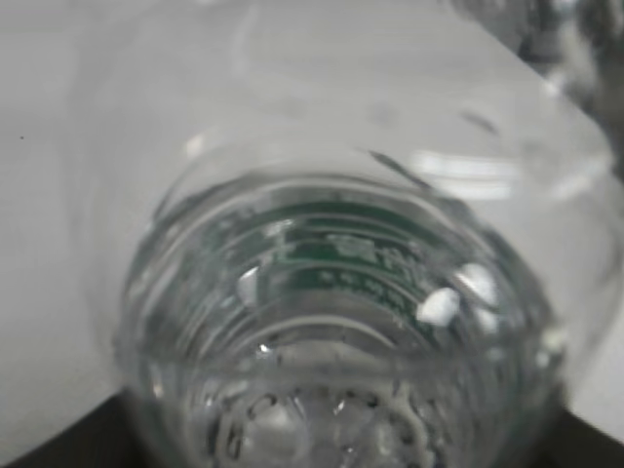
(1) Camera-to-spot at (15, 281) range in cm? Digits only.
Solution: 21.1
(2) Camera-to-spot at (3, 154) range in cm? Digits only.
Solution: 24.9
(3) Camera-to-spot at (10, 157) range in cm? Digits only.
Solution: 24.8
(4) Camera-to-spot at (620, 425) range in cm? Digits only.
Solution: 19.7
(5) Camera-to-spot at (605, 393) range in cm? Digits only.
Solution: 20.3
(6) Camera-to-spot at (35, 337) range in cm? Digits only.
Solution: 19.6
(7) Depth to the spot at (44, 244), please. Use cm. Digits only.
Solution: 22.4
